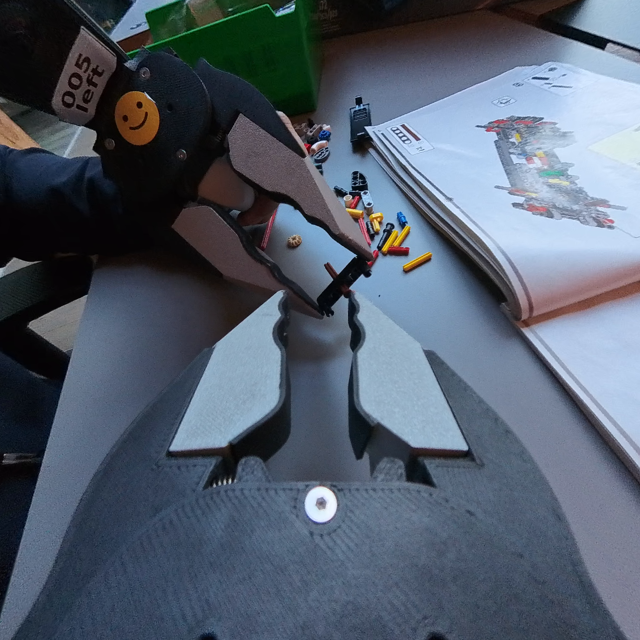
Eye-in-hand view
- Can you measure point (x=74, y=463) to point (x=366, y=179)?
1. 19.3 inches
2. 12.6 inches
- 2
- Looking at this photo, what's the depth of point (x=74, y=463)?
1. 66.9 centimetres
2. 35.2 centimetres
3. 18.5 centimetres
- 3
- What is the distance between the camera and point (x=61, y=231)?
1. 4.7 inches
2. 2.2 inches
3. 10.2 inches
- 3
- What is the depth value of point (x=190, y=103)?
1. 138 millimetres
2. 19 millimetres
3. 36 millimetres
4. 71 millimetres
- 1
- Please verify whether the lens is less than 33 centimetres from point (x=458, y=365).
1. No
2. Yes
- 2
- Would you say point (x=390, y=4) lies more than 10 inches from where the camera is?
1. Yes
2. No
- 1
